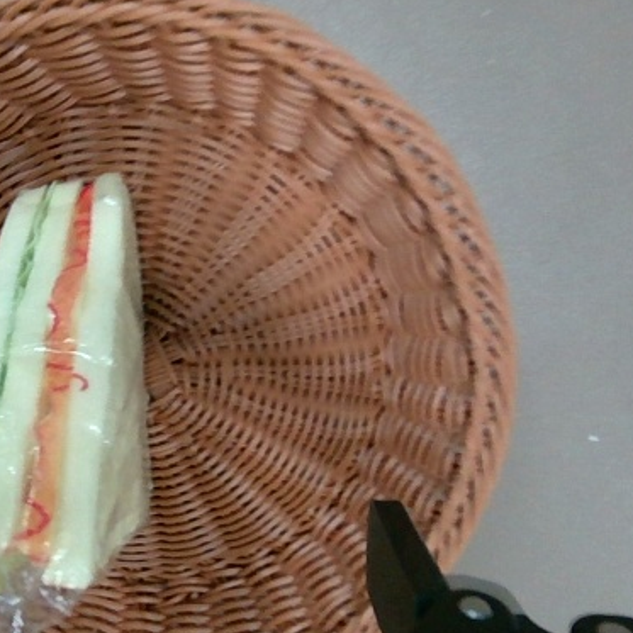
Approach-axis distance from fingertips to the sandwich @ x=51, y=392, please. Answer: 4.7 centimetres
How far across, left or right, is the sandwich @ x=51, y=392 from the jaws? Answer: left: 4.3 centimetres
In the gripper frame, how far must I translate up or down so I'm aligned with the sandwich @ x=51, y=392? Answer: up: 1.5 centimetres
